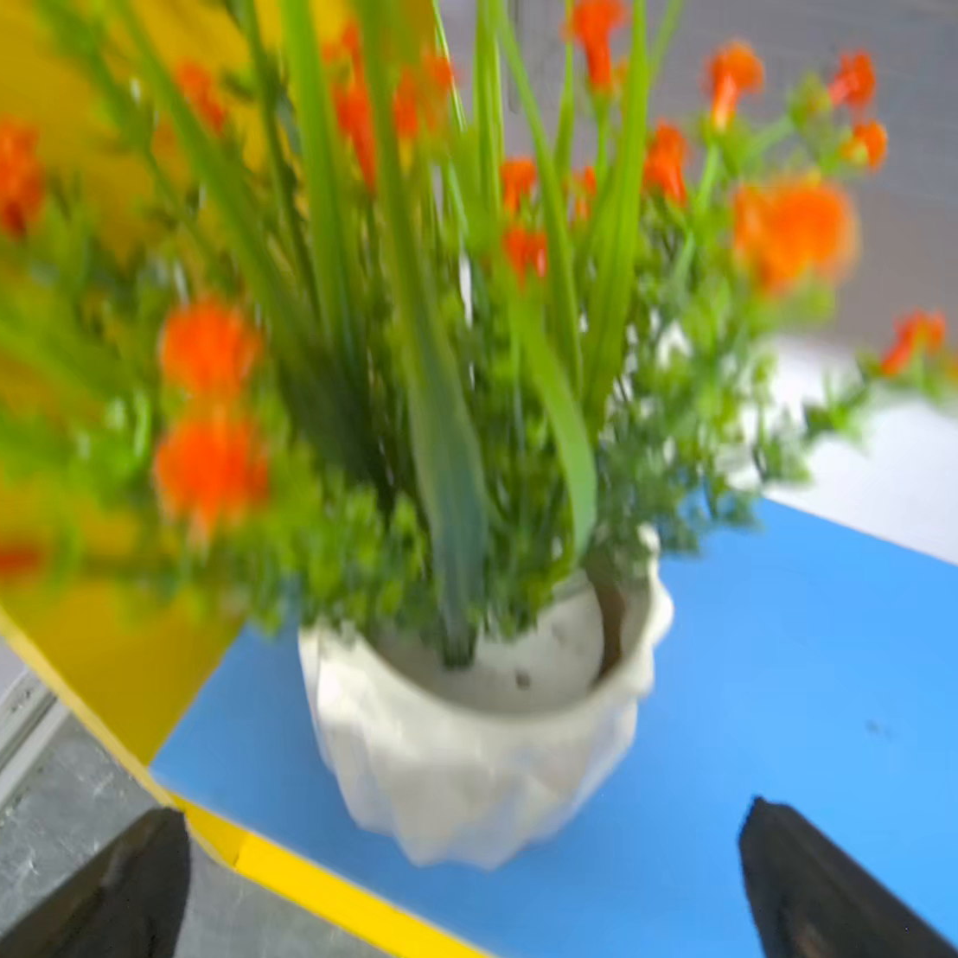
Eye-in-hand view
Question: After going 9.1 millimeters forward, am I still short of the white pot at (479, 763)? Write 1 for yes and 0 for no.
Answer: 1

